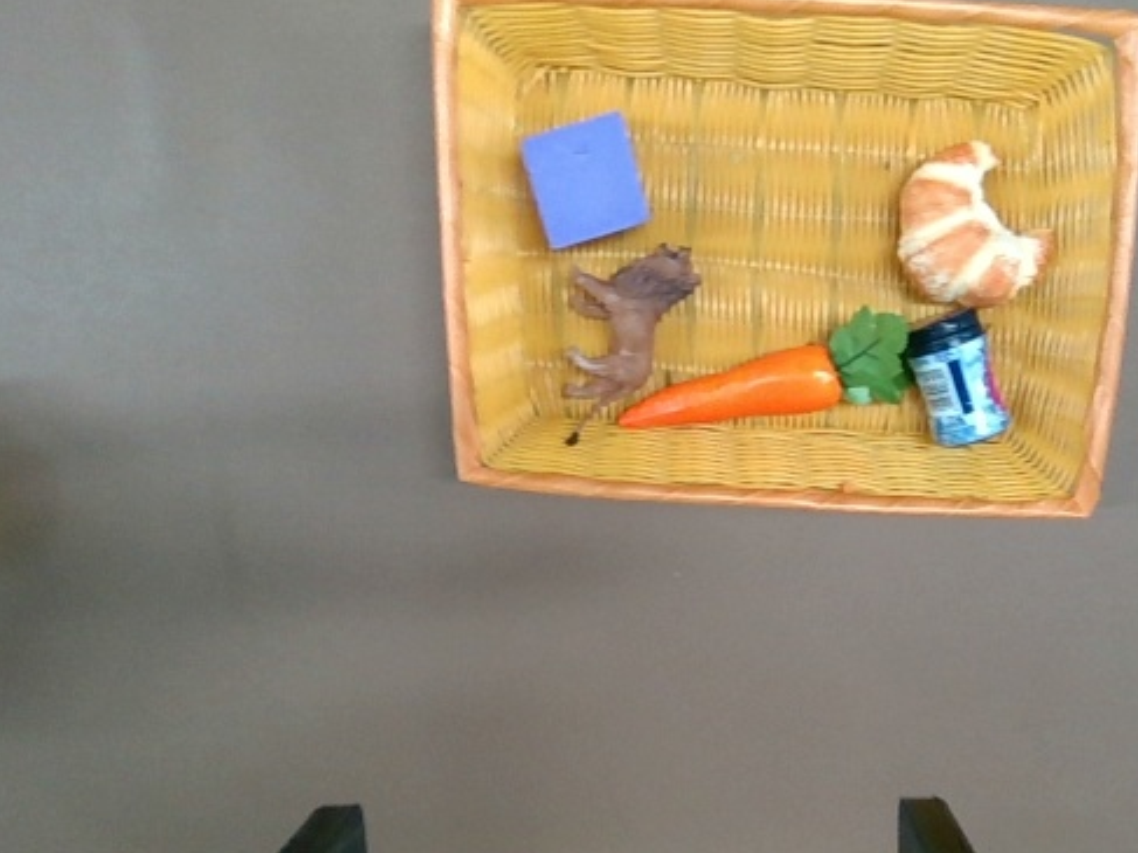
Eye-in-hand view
width (the purple cube seen at (580,164)) ... 6.1 cm
point-to-point distance the yellow basket seen at (781,108)–the purple cube seen at (580,164) ... 13.8 cm
